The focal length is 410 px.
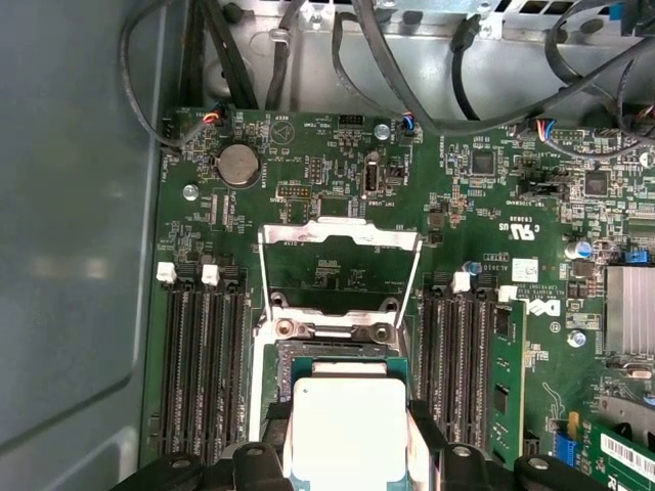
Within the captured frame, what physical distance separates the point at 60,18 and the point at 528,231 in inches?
8.29

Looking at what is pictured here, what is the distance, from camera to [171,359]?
7.65 inches

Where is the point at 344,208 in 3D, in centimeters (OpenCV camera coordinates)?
(0.9, -2.1, 20.4)

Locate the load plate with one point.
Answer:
(341, 234)

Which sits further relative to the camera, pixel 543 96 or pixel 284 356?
pixel 543 96

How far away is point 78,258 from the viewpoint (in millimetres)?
143

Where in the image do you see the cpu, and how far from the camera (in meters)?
(348, 423), 0.149 meters

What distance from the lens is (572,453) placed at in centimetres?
18.6

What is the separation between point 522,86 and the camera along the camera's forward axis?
0.22m

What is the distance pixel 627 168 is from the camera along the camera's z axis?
20.5 cm

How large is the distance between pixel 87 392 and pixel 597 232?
9.51 inches

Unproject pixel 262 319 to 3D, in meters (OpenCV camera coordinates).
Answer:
(-0.030, 0.034, 0.196)

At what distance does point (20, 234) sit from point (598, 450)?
0.754 feet

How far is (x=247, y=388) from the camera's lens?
198 mm

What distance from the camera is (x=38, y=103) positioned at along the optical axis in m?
0.12

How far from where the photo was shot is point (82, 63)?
0.14m

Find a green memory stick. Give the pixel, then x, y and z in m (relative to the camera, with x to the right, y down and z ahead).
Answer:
(507,378), at (0.080, 0.057, 0.178)

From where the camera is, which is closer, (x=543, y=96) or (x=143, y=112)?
(x=143, y=112)

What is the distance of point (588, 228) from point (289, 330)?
0.16 metres
